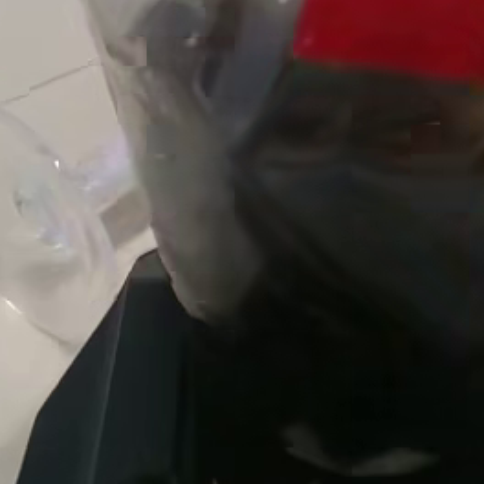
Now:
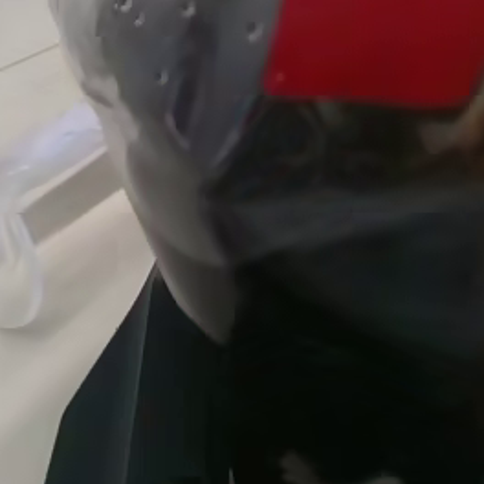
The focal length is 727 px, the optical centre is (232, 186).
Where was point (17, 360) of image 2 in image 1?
hidden
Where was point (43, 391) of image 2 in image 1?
hidden
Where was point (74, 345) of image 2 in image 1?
hidden
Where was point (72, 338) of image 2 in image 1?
hidden
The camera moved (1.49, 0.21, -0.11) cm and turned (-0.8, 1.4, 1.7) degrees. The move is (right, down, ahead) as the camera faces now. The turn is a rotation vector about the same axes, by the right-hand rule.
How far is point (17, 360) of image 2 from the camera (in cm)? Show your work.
In image 1: hidden, so can't triangulate
Depth by eye: about 19.1 cm
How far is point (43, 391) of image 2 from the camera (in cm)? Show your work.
In image 1: hidden, so can't triangulate
Depth by eye: about 18.5 cm
